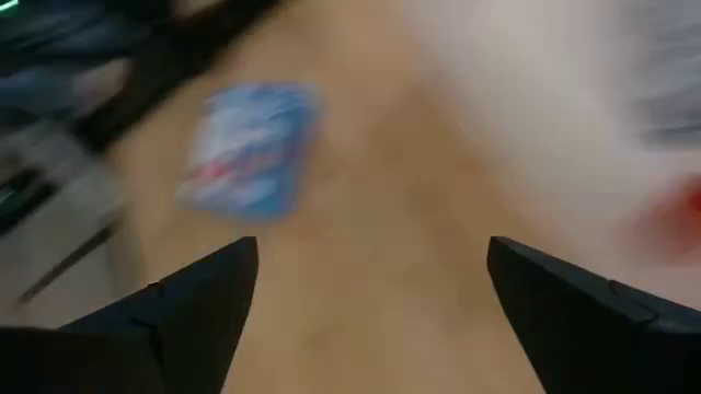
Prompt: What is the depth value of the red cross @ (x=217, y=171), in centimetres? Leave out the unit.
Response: 43.2

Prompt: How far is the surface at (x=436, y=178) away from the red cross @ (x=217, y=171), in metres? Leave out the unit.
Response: 0.259

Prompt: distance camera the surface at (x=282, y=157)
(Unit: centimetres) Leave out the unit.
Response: 41.5

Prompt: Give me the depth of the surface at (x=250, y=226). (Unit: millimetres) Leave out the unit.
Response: 425

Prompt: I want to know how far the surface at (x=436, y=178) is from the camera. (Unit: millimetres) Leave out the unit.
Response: 362

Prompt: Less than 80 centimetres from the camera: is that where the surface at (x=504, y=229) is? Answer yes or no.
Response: Yes

